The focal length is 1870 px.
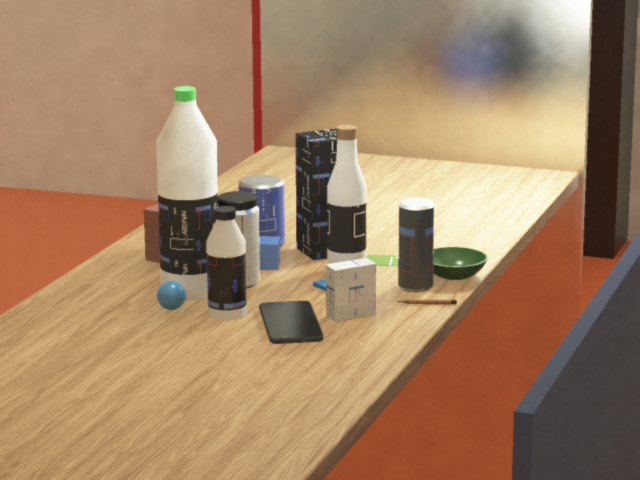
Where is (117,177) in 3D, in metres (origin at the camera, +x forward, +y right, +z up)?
(6.591, -0.713, 0.220)

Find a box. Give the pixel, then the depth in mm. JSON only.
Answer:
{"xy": [350, 289], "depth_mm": 2676}

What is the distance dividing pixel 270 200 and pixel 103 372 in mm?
575

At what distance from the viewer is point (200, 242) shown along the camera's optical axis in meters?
2.751

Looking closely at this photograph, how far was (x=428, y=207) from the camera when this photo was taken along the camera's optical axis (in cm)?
276.9

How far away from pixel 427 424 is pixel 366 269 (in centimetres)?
108.9

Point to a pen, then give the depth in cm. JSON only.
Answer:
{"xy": [428, 301], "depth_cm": 274.8}

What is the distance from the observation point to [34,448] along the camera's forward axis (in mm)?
2255

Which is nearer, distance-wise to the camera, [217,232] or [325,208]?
[217,232]

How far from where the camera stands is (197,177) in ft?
8.925

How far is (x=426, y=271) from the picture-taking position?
9.171ft

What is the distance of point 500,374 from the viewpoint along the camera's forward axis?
3624 millimetres

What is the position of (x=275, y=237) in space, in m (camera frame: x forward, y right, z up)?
(2.931, -0.070, 0.004)

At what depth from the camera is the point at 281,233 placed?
3.006 meters

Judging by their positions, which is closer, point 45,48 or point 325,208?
point 325,208

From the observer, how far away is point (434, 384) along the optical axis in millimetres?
3679

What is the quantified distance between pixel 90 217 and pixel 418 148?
298.0cm

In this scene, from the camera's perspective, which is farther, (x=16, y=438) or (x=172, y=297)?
(x=172, y=297)

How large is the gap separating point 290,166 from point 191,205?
0.791m
